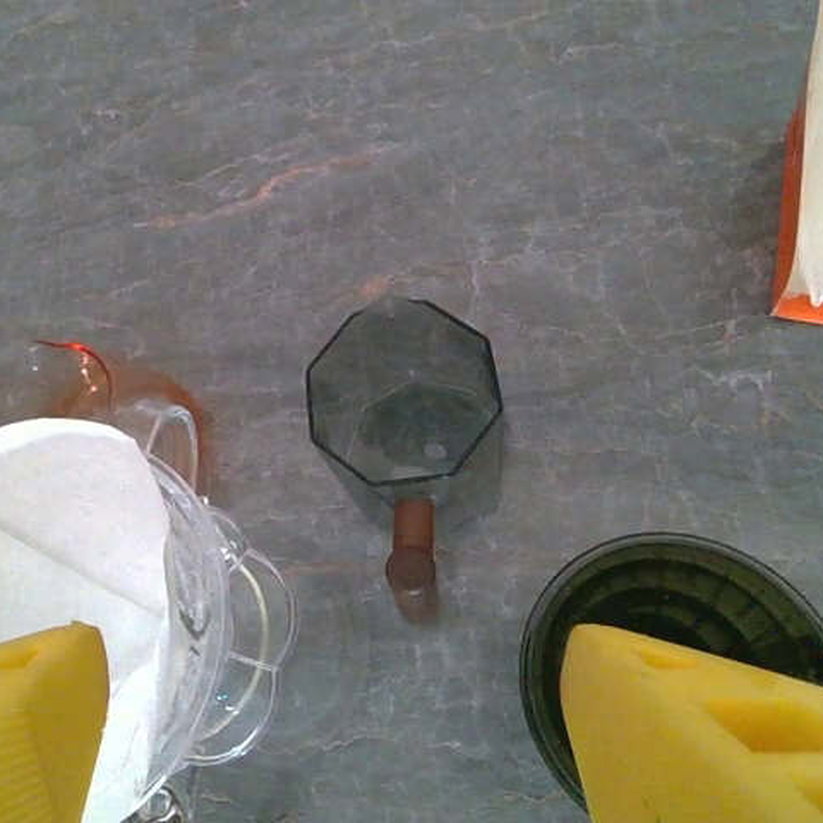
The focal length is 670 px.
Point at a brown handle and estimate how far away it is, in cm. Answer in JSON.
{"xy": [412, 566], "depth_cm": 25.5}
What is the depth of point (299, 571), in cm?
36.0
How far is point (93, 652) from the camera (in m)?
0.088
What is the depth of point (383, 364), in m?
0.286
